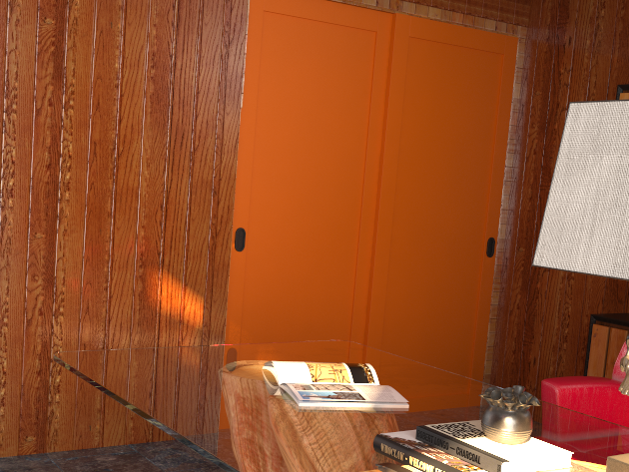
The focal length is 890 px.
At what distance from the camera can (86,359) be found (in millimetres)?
2576

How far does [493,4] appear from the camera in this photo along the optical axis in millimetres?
4839

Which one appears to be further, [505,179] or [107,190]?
[505,179]

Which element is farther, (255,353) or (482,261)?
(482,261)

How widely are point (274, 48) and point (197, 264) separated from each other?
1068 mm

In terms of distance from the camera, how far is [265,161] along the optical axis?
417 centimetres

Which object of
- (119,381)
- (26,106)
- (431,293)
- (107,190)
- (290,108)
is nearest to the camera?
(119,381)

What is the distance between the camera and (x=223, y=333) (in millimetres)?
4055

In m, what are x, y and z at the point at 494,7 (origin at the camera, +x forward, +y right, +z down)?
(4.85, 0.95, -1.21)

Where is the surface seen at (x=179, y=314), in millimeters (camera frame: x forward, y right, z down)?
(3913, -604, 352)

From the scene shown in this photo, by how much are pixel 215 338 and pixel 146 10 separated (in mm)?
1474

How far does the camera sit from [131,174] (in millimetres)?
3720

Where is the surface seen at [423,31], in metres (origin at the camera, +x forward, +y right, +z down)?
(4.60, 0.55, -1.03)

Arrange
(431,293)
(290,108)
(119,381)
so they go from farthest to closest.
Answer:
1. (431,293)
2. (290,108)
3. (119,381)

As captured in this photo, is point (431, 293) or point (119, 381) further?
point (431, 293)

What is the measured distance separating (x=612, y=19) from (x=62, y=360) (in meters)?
3.33

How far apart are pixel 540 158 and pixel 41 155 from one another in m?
2.70

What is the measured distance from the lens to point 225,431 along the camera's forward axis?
77.5 inches

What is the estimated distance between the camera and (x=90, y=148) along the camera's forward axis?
11.8ft

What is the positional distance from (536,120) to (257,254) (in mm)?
1792

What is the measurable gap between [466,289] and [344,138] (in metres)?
1.18

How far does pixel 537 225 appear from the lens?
490 centimetres

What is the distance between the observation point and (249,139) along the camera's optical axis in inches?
161
